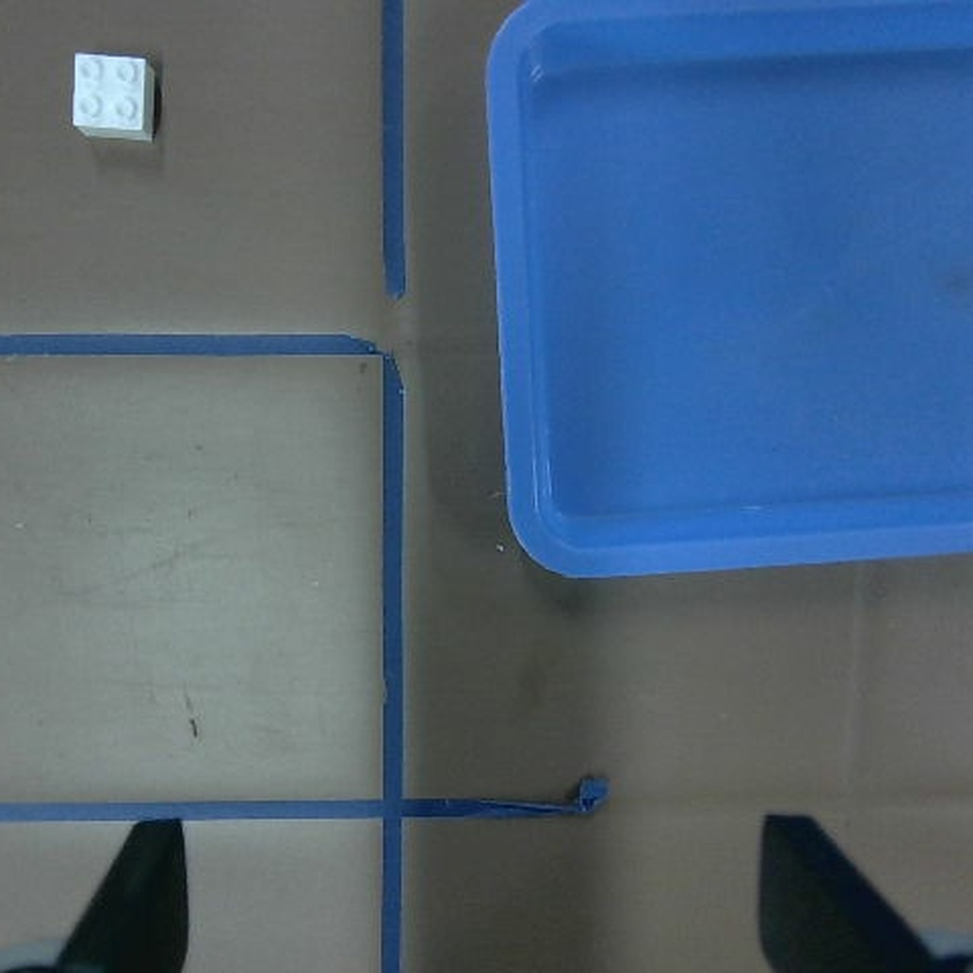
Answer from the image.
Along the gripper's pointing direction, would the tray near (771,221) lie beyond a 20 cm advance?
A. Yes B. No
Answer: A. Yes
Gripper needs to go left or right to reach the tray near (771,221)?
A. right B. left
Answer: A. right
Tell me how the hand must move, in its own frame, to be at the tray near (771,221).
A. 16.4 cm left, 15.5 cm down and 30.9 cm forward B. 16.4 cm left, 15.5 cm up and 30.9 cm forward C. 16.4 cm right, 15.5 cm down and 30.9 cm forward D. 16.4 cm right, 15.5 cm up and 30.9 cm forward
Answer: D. 16.4 cm right, 15.5 cm up and 30.9 cm forward
